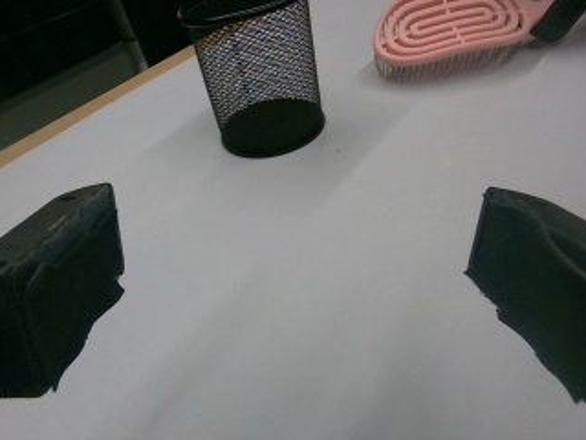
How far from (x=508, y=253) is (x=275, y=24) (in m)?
0.201

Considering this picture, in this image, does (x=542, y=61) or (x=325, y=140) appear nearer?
(x=325, y=140)

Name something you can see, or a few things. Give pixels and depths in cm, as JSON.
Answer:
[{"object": "hairbrush", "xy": [445, 32], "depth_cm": 33.7}]

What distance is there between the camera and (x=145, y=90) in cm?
44.2

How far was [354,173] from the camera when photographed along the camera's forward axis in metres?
0.261

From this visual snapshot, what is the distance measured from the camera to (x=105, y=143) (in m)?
0.360

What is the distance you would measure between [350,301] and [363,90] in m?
0.220

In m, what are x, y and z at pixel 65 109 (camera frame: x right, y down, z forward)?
(-0.981, -0.477, 1.642)

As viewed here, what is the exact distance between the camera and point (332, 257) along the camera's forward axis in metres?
0.210

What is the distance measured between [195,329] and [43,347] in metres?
0.128

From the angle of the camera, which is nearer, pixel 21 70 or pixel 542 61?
pixel 542 61

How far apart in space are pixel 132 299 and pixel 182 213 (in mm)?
70

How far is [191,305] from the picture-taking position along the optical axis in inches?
7.92

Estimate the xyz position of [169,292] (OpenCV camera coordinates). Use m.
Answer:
(-0.067, 0.039, 0.210)

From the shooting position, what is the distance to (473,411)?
14.5cm

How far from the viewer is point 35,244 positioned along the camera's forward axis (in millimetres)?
67

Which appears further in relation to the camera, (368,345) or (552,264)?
(368,345)

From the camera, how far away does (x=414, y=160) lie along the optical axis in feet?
0.857
